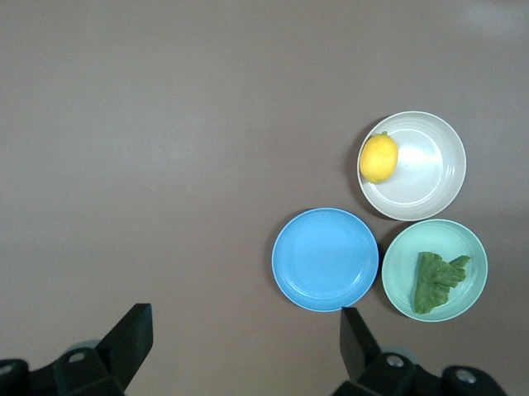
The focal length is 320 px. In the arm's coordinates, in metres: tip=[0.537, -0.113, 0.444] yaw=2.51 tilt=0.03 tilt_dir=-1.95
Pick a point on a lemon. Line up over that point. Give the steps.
Lemon: pixel (378, 156)
Going straight down, the gripper lands at: (263, 220)
Gap right in the picture: about 0.198 m
Gap up in the picture: about 0.114 m
Picture right, in the arm's axes = (cos(yaw), sin(yaw)) = (cos(2.51), sin(2.51)) = (-0.807, 0.590)
Picture up, in the arm's axes = (-sin(yaw), cos(yaw)) = (-0.590, -0.807)
Move = gap right * picture right + gap up * picture up = 0.198 * (-0.807, 0.590) + 0.114 * (-0.590, -0.807) = (-0.227, 0.025) m
Target = tip + move = (0.537, -0.113) + (-0.227, 0.025) = (0.310, -0.088) m
Length of the move = sqrt((-0.227)^2 + 0.025^2) = 0.228 m
Lined up to begin with (within 0.02 m)? 0.228 >= 0.02, so no
